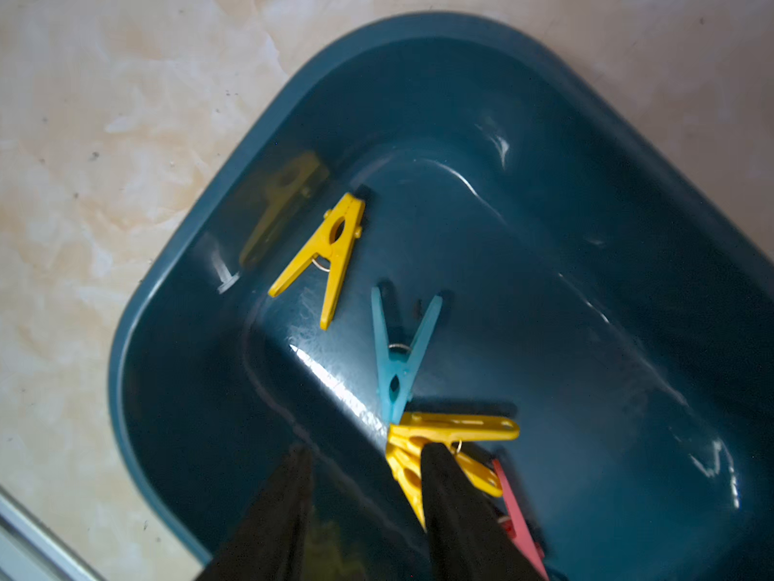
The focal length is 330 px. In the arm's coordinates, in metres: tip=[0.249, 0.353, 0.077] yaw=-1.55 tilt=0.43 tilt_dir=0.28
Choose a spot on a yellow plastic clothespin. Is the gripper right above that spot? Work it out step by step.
Yellow plastic clothespin: at (421, 428)
Where the gripper would land: (375, 398)
Gap right in the image ≈ 0.021 m
Gap up in the image ≈ -0.010 m
Image right, in the arm's axes = (cos(yaw), sin(yaw)) = (cos(-1.55), sin(-1.55)) = (0.021, -1.000)
Image up, in the arm's axes = (-sin(yaw), cos(yaw)) = (1.000, 0.021)
Move = gap right · image right + gap up · image up = 0.021 · (0.021, -1.000) + (-0.010) · (1.000, 0.021) = (-0.010, -0.021) m
Target = tip + move = (0.249, 0.353) + (-0.010, -0.021) = (0.239, 0.332) m
Length of the move = √((-0.010)² + (-0.021)²) = 0.023 m
Lined up (within 0.02 m)? 0.023 ≥ 0.02, so no
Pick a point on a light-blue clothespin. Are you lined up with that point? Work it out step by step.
Light-blue clothespin: at (398, 366)
Where the gripper would land: (375, 398)
Gap right in the image ≈ 0.010 m
Gap up in the image ≈ 0.016 m
Image right, in the arm's axes = (cos(yaw), sin(yaw)) = (cos(-1.55), sin(-1.55)) = (0.021, -1.000)
Image up, in the arm's axes = (-sin(yaw), cos(yaw)) = (1.000, 0.021)
Move = gap right · image right + gap up · image up = 0.010 · (0.021, -1.000) + 0.016 · (1.000, 0.021) = (0.016, -0.010) m
Target = tip + move = (0.249, 0.353) + (0.016, -0.010) = (0.265, 0.343) m
Length of the move = √(0.016² + (-0.010)²) = 0.019 m
Lined up (within 0.02 m)? 0.019 < 0.02, so yes
